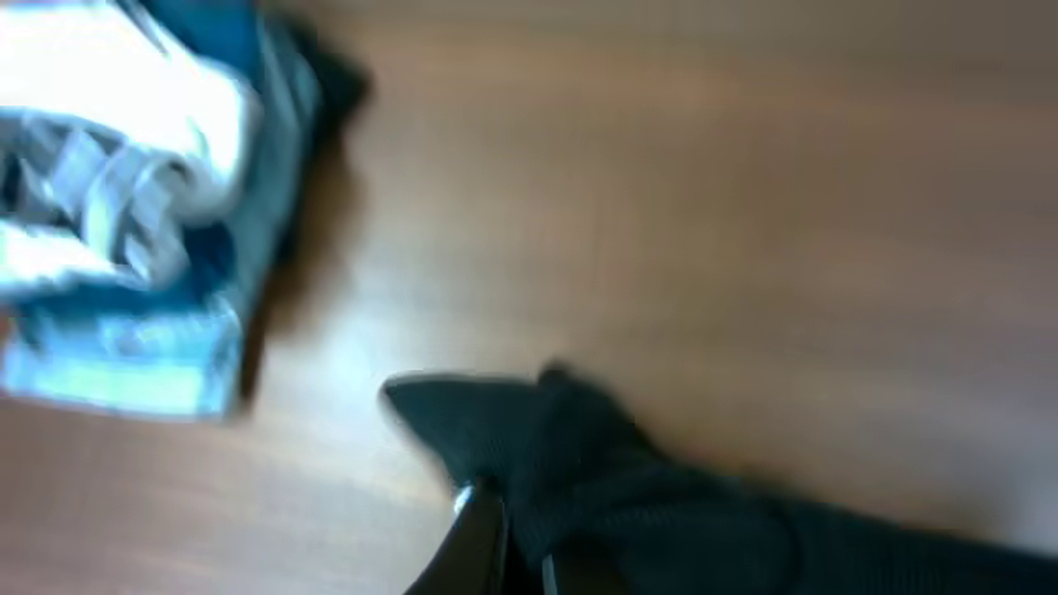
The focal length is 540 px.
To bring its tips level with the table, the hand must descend 28.6cm.
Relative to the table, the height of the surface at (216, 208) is 8.2cm.
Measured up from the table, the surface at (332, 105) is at 1.6cm.
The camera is 38.6cm above the table.
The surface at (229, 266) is 6.3cm above the table.
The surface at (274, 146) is 5.0cm above the table.
